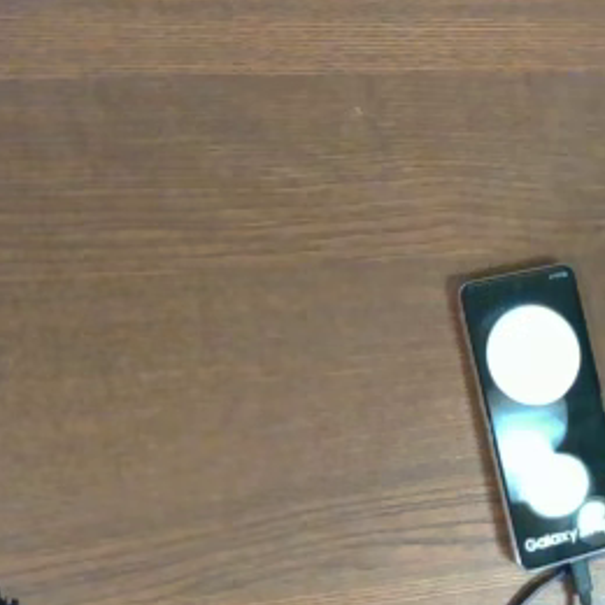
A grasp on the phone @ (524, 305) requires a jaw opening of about 7.0 cm.
